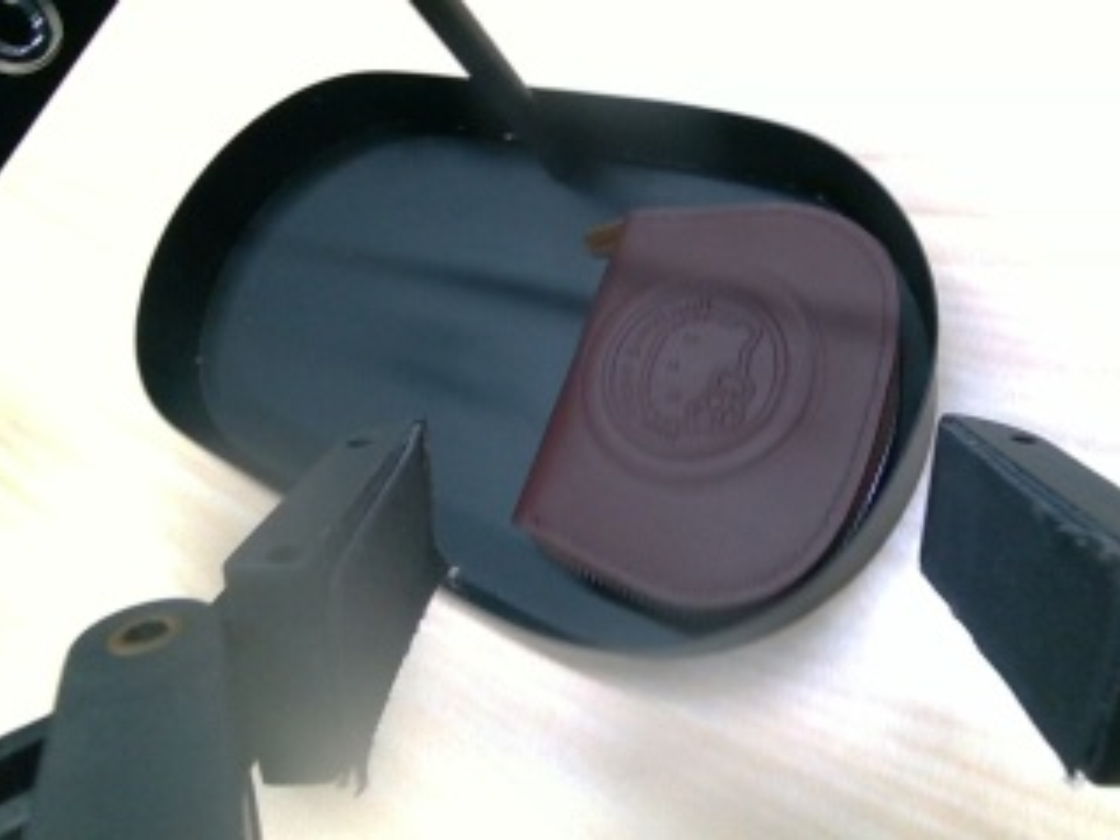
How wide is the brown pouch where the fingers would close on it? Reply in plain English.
Best guess: 8.4 cm.
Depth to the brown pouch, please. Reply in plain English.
Maybe 18.0 cm.
